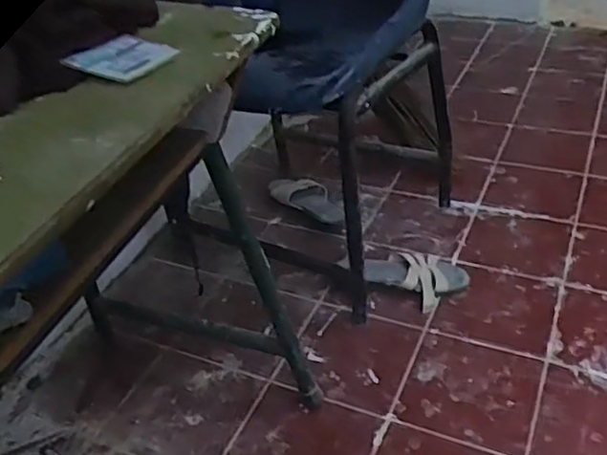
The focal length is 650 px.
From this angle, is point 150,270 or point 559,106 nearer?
point 150,270

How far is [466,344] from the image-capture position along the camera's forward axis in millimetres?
1116

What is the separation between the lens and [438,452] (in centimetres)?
94.3

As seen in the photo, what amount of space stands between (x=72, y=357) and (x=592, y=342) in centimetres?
91.4

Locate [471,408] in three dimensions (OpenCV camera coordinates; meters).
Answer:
(0.261, 0.281, 1.002)

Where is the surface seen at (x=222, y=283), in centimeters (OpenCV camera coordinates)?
(-16.3, 11.2, 129.7)

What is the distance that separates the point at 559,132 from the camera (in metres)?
1.70

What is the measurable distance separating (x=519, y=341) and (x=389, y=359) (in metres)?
0.23

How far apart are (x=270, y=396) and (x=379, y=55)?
22.16 inches

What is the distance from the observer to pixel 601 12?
2.58m

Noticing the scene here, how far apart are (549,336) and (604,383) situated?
0.393 feet

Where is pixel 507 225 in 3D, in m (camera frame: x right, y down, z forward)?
(0.436, -0.005, 1.384)

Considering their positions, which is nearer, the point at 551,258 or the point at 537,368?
the point at 537,368

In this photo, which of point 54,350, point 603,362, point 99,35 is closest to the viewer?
point 99,35

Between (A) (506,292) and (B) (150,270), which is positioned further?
(B) (150,270)

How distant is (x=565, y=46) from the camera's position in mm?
2231

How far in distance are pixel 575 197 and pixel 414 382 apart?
68.1 centimetres

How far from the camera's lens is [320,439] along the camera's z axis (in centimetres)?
97.3

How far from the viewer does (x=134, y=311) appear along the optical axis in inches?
45.06

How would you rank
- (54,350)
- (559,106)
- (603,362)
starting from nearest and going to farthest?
(603,362) → (54,350) → (559,106)

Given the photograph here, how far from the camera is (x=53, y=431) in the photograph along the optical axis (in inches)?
39.70

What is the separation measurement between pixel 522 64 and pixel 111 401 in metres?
1.68

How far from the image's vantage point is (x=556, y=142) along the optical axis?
5.463 ft
